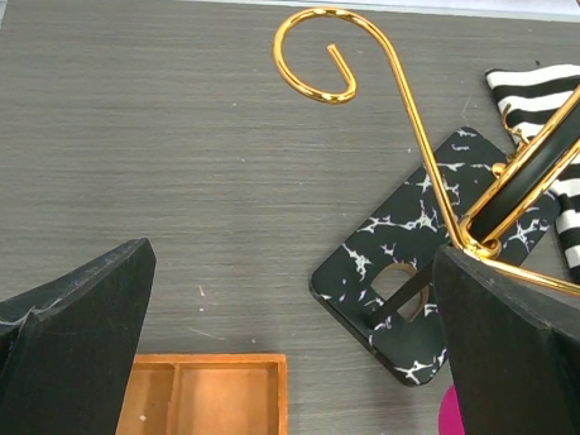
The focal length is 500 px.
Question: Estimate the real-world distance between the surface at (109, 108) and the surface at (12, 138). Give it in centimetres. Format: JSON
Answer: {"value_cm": 10.1}

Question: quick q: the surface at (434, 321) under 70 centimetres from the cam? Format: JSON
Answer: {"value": true}

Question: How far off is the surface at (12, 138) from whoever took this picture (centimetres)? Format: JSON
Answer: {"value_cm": 50.9}

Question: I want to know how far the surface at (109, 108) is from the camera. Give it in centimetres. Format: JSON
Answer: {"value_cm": 53.4}

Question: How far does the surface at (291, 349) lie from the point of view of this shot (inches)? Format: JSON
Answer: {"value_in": 17.8}

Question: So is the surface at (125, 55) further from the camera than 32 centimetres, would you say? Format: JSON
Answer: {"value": true}

